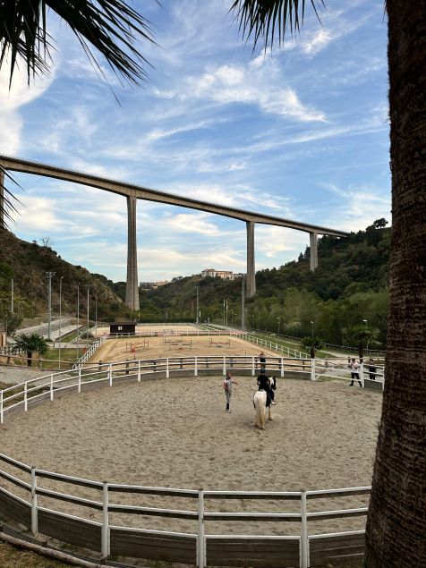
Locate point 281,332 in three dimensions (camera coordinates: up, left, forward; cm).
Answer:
(-804, -1139, 7438)

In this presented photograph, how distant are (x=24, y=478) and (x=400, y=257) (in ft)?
27.8

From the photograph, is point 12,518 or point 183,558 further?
point 12,518

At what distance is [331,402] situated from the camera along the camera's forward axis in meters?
16.0

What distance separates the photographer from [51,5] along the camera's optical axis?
269cm

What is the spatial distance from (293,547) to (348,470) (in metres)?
4.33

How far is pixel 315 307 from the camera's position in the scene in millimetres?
68062

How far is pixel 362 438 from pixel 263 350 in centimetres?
3623

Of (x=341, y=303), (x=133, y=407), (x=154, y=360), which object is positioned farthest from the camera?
(x=341, y=303)

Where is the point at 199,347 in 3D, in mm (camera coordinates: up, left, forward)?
(-7402, 1616, 52094)

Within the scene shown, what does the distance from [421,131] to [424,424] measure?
152 centimetres

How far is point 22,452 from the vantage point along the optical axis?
10.3 meters

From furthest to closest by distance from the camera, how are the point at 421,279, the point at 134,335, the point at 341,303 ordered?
1. the point at 134,335
2. the point at 341,303
3. the point at 421,279

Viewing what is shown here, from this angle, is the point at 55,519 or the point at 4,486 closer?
the point at 55,519

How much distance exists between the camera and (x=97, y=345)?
5278 cm

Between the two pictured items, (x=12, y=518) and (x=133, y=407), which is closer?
(x=12, y=518)

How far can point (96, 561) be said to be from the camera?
17.9 ft

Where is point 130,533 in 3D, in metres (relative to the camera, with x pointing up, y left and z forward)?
(-3.16, 1.05, 5.67)

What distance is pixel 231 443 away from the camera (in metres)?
11.3

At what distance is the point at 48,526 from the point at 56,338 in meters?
59.2

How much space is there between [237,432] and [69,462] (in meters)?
4.59

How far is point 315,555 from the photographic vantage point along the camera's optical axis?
18.1ft

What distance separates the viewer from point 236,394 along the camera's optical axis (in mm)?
17672
